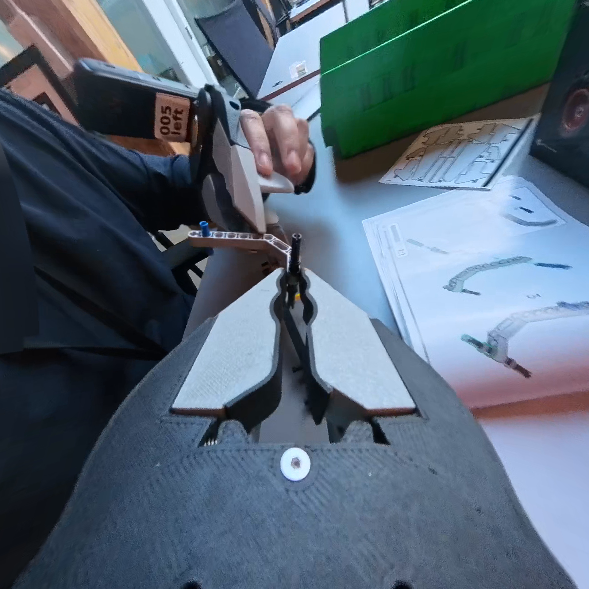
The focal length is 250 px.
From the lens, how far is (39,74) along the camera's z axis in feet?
1.83

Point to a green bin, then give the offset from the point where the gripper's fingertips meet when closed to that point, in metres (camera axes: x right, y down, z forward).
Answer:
[446, 63], offset (0.159, -0.227, 0.105)

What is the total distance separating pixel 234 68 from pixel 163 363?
52.38 inches

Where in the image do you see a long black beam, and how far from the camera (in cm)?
(298,341), 20.3 cm

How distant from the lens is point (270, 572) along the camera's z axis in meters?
0.04

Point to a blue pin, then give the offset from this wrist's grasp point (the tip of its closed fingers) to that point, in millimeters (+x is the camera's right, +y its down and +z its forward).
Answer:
(203,227), offset (-56, -28, 0)

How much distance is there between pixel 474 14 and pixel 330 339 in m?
0.34

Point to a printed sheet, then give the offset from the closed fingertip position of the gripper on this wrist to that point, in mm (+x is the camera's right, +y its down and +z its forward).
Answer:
(459, 156), offset (175, -132, 109)

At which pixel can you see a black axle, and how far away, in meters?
(294, 252), 0.132 meters

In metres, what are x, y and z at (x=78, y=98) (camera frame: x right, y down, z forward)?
(-0.155, -0.140, 0.177)

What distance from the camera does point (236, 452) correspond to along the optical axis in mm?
51

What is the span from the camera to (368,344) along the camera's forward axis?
0.08 meters

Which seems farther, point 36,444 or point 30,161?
point 30,161

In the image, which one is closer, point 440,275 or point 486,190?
point 440,275

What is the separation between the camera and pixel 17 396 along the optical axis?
185mm

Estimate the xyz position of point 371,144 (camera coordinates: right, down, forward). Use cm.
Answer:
(10.4, -20.0, 33.1)

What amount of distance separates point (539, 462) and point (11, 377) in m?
0.33

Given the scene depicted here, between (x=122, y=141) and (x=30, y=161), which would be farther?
(x=122, y=141)

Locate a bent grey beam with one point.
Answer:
(236, 236)

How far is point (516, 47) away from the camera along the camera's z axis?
9.70 inches

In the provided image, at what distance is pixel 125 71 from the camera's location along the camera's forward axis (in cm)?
19.4

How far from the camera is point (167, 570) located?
0.04 meters

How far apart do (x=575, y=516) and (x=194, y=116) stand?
1.172 feet
